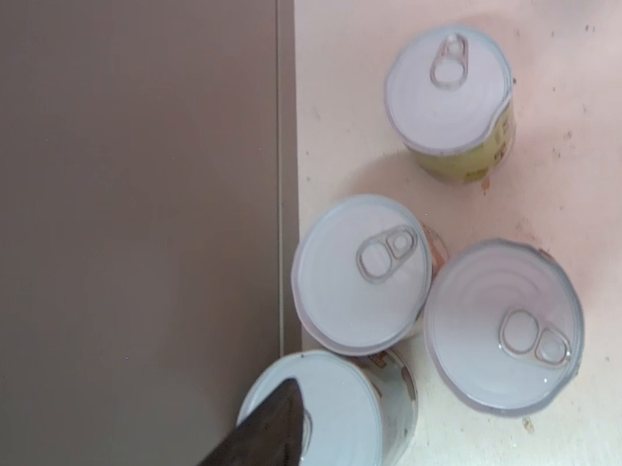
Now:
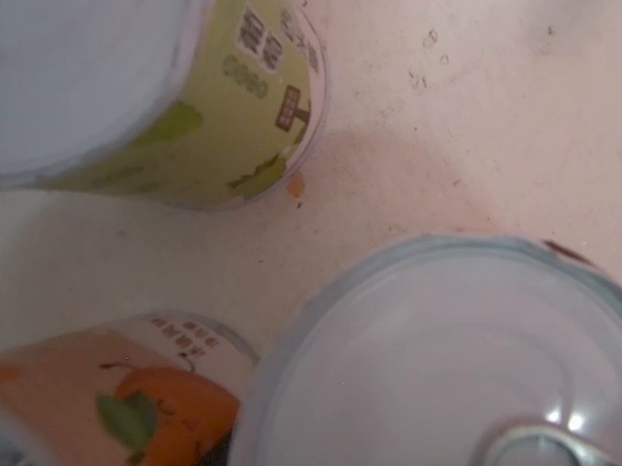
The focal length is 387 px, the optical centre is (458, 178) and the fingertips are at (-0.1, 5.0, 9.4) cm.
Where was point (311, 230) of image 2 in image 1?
[486, 207]
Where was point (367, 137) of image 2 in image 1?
[524, 172]
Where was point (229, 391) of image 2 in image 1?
[440, 259]
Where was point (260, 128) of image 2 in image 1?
[489, 156]
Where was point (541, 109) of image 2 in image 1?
[615, 185]
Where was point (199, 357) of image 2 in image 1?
[431, 242]
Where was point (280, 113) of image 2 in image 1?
[497, 152]
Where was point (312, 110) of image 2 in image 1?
[505, 153]
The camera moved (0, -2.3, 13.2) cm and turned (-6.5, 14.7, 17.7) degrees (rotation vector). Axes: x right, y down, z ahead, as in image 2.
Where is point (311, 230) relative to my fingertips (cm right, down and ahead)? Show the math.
In image 1: (486, 207)
Lens distortion: small
With the camera's turn undone = (486, 207) rotated by (6.5, -14.7, -17.7) degrees = (388, 169)
Disparity in x = 388 - 311 = 77 px
Pixels from centre = 388 - 458 = -70 px
Depth = (focal length × move right - pixels from centre × move ahead) / disparity = (387 × 0 - (-70) × 13.2) / 77 = (0 - (-924)) / 77 = 924 / 77 = 12.0 cm
Right of the camera = (x - centre x) × depth / focal length = (311 - 458) × 12.0 / 387 = -4.6 cm
Down from the camera = (y - centre y) × depth / focal length = (230 - 178) × 12.0 / 387 = 1.6 cm
Offset = (right, down, depth) - fingertips = (-4.6, 1.6, 12.0) - (-0.1, 5.0, 9.4) = (-4.5, -3.4, 2.6) cm
Between the fingers? no
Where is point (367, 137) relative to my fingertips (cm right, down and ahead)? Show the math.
In image 1: (524, 172)
Lens distortion: small
With the camera's turn undone = (524, 172) rotated by (6.5, -14.7, -17.7) degrees = (414, 124)
Disparity in x = 414 - 367 = 47 px
Pixels from centre = 414 - 458 = -44 px
Depth = (focal length × move right - pixels from centre × move ahead) / disparity = (387 × 0 - (-44) × 13.2) / 47 = (0 - (-580.8)) / 47 = 580.8 / 47 = 12.4 cm
Right of the camera = (x - centre x) × depth / focal length = (367 - 458) × 12.4 / 387 = -2.9 cm
Down from the camera = (y - centre y) × depth / focal length = (137 - 178) × 12.4 / 387 = -1.3 cm
Offset = (right, down, depth) - fingertips = (-2.9, -1.3, 12.4) - (-0.1, 5.0, 9.4) = (-2.8, -6.3, 3.0) cm
Between the fingers? no
